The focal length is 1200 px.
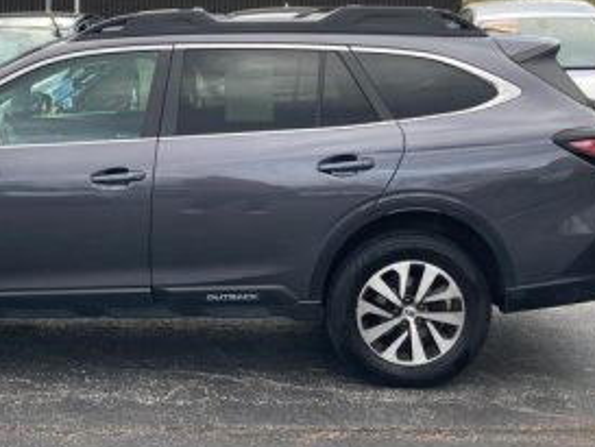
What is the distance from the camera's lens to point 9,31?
38.7 ft

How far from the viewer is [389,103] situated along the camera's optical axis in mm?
5693

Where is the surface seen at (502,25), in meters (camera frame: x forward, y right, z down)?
(12.16, 2.02, -1.98)

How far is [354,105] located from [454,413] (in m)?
1.48

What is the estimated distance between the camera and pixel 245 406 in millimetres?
5460

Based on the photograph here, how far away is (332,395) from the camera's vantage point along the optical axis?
18.5ft

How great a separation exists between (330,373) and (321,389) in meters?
0.24

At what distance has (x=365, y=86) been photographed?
224 inches

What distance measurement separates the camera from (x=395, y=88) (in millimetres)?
5724

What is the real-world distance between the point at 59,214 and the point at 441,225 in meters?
1.78

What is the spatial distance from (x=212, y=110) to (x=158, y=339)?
1465mm

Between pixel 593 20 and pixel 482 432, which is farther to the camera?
pixel 593 20

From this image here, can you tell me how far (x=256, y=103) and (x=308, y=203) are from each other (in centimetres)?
55

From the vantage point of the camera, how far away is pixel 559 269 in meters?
5.69

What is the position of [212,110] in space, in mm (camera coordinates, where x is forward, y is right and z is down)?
(5583, -398, -531)

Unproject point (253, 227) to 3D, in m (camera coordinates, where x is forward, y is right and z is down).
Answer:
(5.49, -0.20, 0.02)

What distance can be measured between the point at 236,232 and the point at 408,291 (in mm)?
856

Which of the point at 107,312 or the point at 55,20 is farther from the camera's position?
the point at 55,20

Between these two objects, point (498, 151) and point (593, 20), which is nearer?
point (498, 151)

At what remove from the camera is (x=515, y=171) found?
18.4 feet

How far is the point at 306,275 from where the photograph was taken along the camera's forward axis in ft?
18.3
